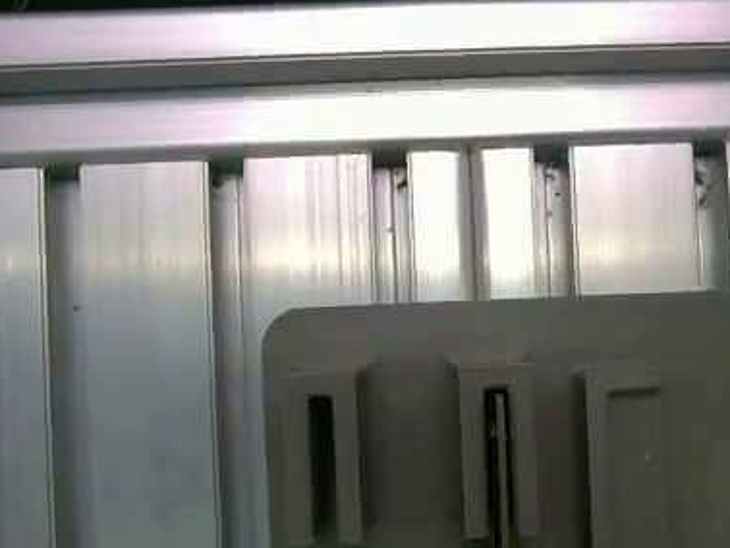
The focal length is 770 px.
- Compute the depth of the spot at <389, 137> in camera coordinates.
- Approx. 19.2 cm.
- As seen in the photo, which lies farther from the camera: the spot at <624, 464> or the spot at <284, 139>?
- The spot at <284, 139>.
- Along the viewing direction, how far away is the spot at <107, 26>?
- Approx. 19.8 cm.
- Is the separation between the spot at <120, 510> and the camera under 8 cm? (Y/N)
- N.
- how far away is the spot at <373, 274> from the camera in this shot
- Approx. 18.8 cm.
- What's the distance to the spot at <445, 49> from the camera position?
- Approx. 19.1 cm.
